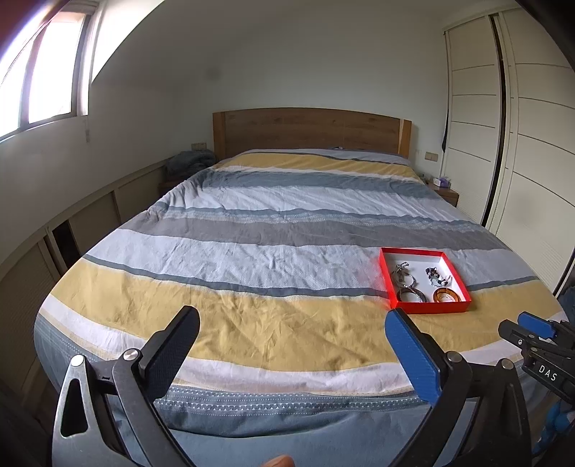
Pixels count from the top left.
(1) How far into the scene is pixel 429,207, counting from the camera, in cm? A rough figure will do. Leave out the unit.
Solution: 100
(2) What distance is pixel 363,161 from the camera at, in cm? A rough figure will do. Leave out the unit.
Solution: 160
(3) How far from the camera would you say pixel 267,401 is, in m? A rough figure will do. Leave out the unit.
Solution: 0.24
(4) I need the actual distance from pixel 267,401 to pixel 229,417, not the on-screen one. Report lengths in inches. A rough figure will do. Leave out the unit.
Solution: 2
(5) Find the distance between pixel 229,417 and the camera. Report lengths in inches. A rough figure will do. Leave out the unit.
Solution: 9
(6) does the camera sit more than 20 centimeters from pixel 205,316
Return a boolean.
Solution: true
